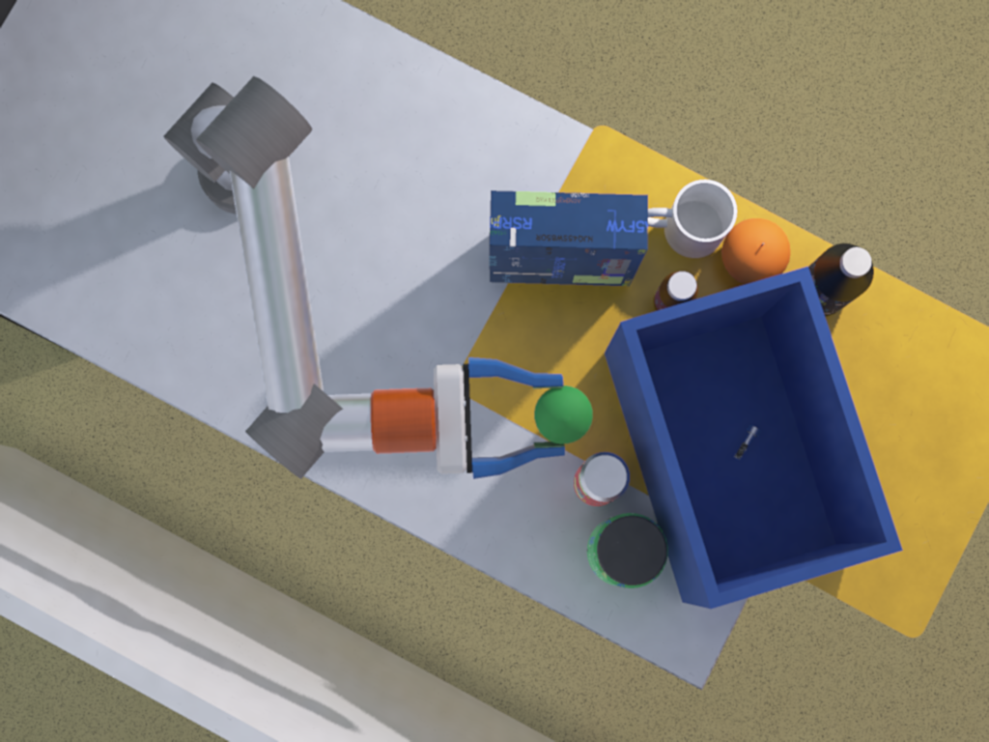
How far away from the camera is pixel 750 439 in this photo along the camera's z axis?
165.4 centimetres

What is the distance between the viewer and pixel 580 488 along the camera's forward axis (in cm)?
155.6

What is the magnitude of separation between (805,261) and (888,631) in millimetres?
1059

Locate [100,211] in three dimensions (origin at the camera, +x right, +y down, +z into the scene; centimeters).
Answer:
(-46.5, -18.9, 170.3)

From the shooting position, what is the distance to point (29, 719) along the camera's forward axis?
249.9 cm

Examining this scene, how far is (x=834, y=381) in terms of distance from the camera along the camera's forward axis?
1455 mm

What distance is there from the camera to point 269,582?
2.529 m

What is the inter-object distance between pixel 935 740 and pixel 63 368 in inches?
65.51

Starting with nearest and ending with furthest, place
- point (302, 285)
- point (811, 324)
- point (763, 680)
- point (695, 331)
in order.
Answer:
point (302, 285)
point (811, 324)
point (695, 331)
point (763, 680)

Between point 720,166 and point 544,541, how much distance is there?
3.874 ft

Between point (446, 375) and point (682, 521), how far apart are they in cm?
28.6

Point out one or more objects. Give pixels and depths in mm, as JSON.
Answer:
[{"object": "ball", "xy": [563, 414], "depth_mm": 1367}, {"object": "box", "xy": [567, 238], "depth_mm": 1493}]

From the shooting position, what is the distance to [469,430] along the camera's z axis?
1.385 meters

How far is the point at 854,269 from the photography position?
1.523 metres

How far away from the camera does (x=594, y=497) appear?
5.011 ft

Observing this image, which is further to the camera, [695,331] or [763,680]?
[763,680]

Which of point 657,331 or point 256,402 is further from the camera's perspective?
point 256,402

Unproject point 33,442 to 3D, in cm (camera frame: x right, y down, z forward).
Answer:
(-81.8, 12.6, 256.1)
